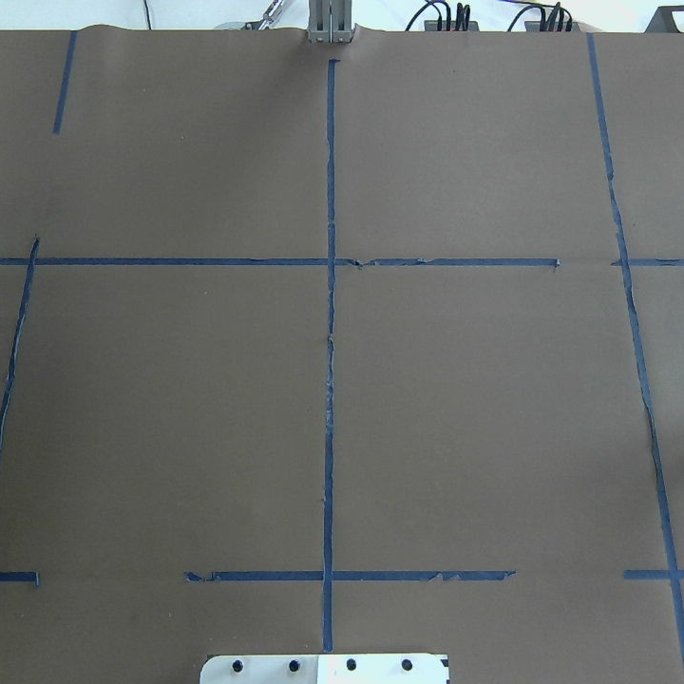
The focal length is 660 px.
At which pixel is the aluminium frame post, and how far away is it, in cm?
(330, 21), 98.9 cm
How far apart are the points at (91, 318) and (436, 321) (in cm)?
45.3
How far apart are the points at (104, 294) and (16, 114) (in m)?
0.34
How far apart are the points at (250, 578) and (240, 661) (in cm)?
8.7
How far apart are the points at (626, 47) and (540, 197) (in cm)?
31.9
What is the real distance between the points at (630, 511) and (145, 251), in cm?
70.4
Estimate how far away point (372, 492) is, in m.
0.79
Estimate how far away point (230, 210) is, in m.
0.93
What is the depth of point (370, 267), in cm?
89.6
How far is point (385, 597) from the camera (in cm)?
74.7
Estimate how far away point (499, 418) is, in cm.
82.4
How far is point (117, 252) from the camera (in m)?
0.90
